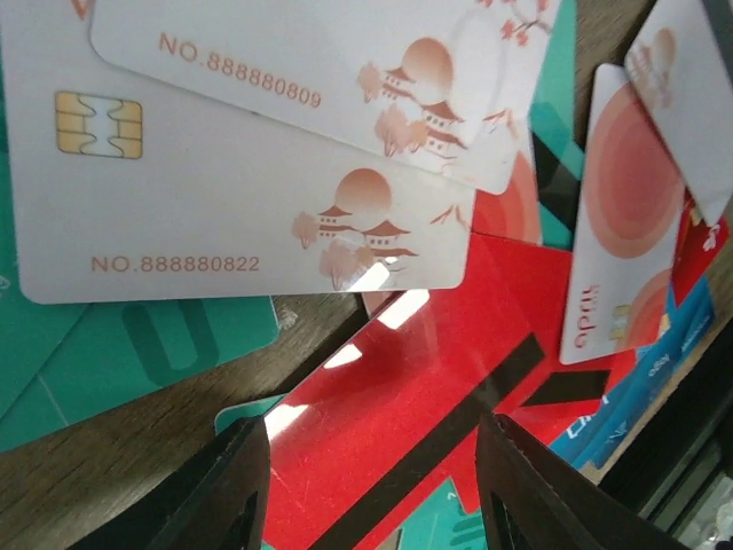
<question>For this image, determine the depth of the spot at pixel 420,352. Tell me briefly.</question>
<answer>The depth of the spot at pixel 420,352 is 11.0 centimetres.</answer>
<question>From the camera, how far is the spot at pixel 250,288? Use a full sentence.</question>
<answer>In camera coordinates, the spot at pixel 250,288 has a depth of 8.5 centimetres.</answer>
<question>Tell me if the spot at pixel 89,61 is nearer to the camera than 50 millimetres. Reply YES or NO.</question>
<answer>NO.</answer>
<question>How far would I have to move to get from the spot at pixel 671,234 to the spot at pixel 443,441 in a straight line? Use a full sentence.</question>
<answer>Measured point to point, the spot at pixel 671,234 and the spot at pixel 443,441 are 10.8 centimetres apart.</answer>
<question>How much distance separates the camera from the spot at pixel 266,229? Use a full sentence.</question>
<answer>The spot at pixel 266,229 has a depth from the camera of 8.4 centimetres.</answer>
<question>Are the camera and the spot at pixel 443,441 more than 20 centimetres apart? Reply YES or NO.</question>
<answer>NO.</answer>
